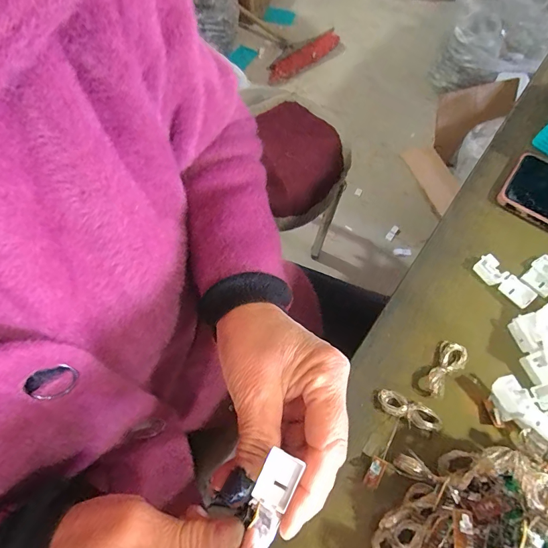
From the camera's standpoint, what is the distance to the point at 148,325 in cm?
27.0

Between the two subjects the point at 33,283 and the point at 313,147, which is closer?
the point at 33,283

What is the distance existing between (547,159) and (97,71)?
44.9 cm

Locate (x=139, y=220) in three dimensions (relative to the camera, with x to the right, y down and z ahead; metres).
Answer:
(-0.080, -0.032, 0.223)

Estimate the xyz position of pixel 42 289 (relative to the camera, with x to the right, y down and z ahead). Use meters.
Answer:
(-0.125, 0.008, 0.204)

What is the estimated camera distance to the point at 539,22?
124.9 cm

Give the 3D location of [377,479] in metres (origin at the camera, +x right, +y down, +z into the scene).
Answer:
(0.077, 0.153, 0.282)

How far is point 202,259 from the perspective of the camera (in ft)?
0.923

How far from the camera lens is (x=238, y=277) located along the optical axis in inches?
10.01

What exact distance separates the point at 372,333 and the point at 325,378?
0.431 ft

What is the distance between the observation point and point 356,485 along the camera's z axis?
28.7cm

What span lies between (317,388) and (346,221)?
1.053 meters

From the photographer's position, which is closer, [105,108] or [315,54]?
[105,108]

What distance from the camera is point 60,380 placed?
0.235 meters

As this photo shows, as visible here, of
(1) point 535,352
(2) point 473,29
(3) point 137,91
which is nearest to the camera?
(3) point 137,91

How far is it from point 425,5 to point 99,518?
2.014 metres

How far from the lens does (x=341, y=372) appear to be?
0.219m

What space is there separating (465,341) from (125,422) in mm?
294

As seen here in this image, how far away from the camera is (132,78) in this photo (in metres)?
0.182

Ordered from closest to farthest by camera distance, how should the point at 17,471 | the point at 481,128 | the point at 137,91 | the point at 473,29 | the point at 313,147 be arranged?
the point at 137,91
the point at 17,471
the point at 313,147
the point at 481,128
the point at 473,29

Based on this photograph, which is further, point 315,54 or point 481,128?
point 315,54

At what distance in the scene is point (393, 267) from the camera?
1.133 m

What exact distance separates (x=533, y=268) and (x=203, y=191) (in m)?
0.314
